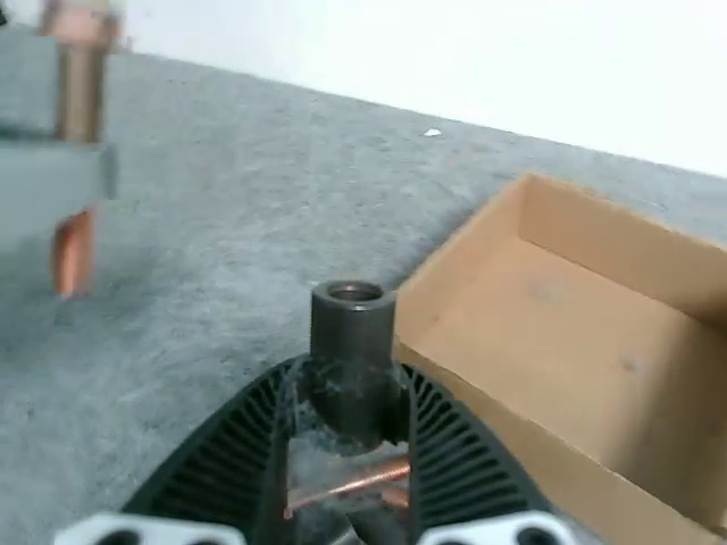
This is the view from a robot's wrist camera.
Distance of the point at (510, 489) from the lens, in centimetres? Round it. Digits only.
8

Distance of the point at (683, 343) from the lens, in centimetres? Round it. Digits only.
28

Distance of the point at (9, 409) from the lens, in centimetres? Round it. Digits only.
25

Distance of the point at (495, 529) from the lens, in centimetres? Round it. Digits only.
7

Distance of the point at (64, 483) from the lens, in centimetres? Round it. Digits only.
23

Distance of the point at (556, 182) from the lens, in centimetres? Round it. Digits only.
31

